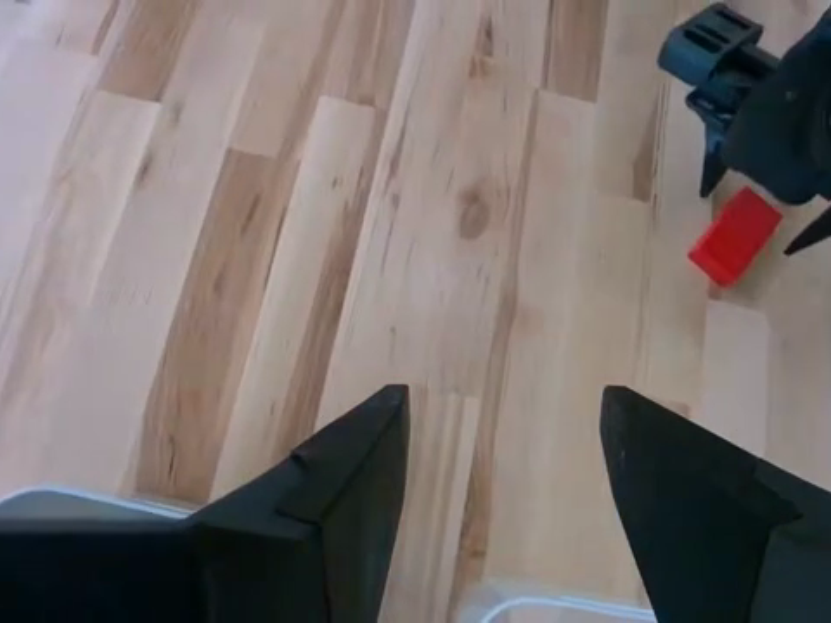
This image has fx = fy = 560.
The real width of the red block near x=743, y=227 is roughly 3.3cm.
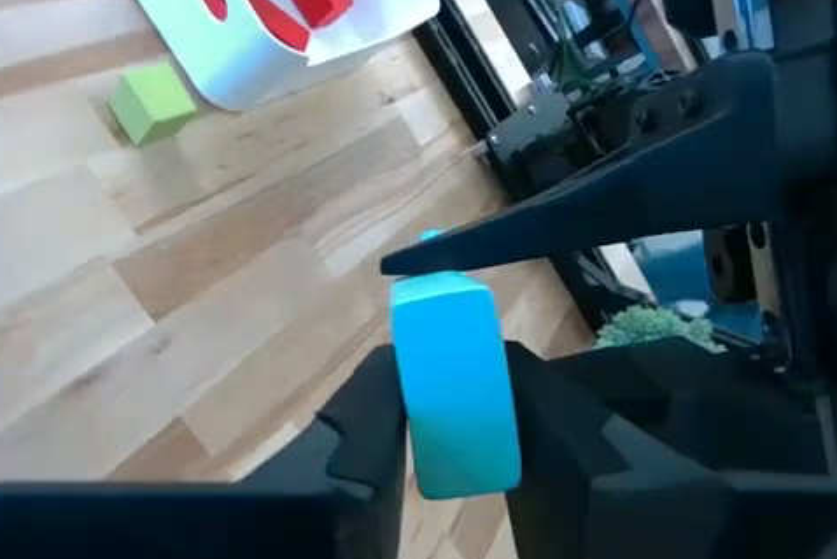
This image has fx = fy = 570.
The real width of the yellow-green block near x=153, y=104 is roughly 3.9cm.
